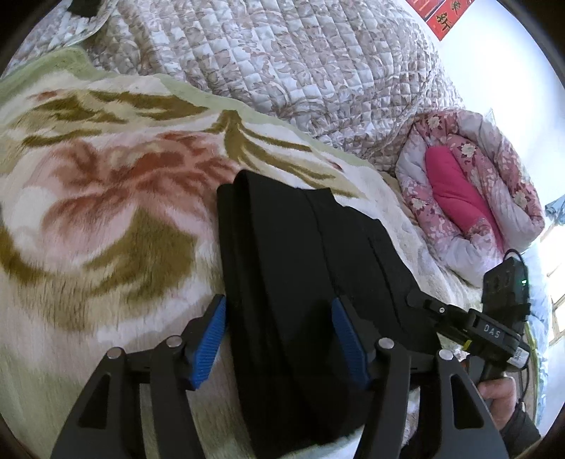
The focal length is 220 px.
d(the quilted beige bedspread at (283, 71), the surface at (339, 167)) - 23.6 cm.
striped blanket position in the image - No striped blanket in view.
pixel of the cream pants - No cream pants in view.
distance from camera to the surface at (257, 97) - 36.5 cm.
